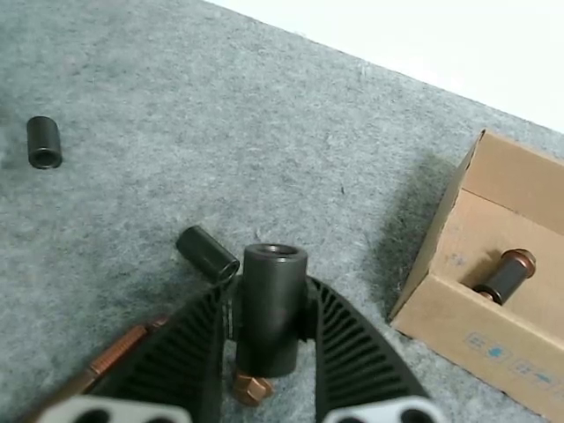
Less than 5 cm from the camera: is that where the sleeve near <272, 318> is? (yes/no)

no

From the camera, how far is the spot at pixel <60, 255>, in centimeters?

The depth is 21.0 cm.

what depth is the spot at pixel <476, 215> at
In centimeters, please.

28.5 cm or so.

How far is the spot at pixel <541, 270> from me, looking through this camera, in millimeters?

Maybe 260 mm.

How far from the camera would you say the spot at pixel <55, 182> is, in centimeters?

Its depth is about 24.1 cm.

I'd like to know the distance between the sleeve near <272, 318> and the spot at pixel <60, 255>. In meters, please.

Straight line: 0.150 m.

